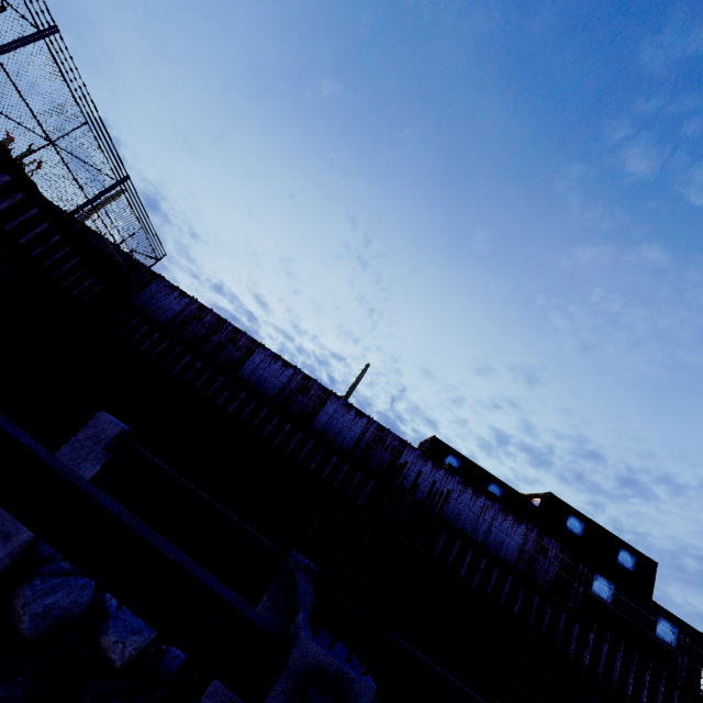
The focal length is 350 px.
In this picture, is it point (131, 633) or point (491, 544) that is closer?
point (131, 633)

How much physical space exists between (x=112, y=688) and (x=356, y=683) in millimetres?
7243

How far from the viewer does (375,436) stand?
15.4 m

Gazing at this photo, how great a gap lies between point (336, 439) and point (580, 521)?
13485mm

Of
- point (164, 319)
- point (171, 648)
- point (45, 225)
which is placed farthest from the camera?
point (164, 319)

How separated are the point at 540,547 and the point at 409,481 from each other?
607 cm

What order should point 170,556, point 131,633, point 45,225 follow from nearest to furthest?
1. point 170,556
2. point 131,633
3. point 45,225

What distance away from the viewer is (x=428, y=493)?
9.96ft

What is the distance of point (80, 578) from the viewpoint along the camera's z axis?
701cm

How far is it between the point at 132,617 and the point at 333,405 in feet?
32.0

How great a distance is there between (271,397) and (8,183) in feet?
33.9

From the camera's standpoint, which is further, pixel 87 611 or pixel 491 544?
pixel 491 544

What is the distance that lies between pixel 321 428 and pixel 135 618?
349 inches

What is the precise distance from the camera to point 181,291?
54.6 feet

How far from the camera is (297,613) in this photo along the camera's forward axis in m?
4.57

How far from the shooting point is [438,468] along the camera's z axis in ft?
50.1

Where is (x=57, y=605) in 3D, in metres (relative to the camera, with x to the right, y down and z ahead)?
(-5.50, 4.76, 6.58)

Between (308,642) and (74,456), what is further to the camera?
(74,456)

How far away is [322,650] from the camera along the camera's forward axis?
7.97ft

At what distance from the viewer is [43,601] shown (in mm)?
6445

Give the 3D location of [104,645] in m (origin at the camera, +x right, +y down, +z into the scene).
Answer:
(-4.55, 5.43, 6.49)

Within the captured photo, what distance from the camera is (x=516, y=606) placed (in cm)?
1138

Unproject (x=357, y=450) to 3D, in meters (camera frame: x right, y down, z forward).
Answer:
(0.26, 4.24, 15.00)
